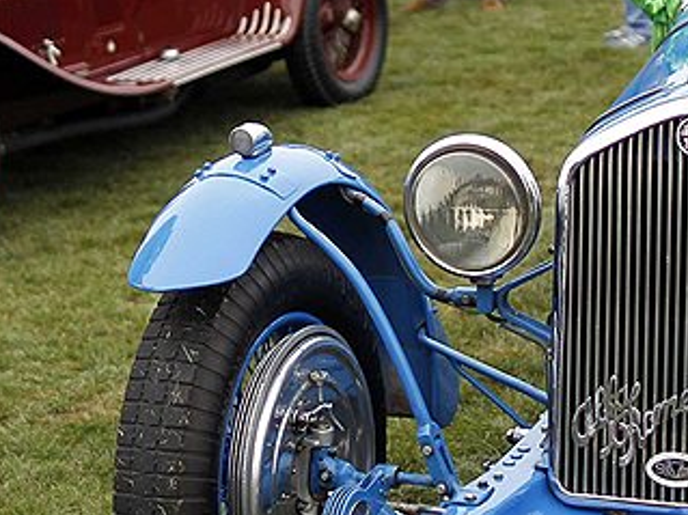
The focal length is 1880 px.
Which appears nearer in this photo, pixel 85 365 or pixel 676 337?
pixel 676 337

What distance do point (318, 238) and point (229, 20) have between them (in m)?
5.23

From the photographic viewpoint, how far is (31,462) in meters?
4.89

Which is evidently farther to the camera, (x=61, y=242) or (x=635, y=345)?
(x=61, y=242)

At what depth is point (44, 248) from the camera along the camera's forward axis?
6931 millimetres

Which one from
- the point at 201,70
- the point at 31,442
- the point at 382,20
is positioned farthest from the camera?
the point at 382,20

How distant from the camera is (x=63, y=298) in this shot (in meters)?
6.30

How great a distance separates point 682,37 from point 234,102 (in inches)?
209

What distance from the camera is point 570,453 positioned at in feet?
11.0

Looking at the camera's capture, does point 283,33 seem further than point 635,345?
Yes

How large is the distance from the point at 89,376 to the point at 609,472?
2508mm

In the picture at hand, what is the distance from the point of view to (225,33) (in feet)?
28.3

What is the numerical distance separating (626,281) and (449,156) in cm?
41

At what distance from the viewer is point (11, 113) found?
736 centimetres

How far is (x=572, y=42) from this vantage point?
10239mm

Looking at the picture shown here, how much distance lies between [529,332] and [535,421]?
55cm

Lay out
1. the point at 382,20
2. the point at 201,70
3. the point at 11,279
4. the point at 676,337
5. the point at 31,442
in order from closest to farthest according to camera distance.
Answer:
the point at 676,337 → the point at 31,442 → the point at 11,279 → the point at 201,70 → the point at 382,20

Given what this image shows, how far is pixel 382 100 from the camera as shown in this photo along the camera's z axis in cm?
920

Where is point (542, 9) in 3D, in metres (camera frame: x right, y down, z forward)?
(1.18, -1.48, 11.29)

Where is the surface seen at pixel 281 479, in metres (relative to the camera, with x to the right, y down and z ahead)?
(-0.12, 0.41, 3.45)

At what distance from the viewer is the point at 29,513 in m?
4.54

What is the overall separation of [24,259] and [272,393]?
3.50m

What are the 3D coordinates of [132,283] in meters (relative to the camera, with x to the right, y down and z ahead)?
(-0.38, 0.05, 3.39)
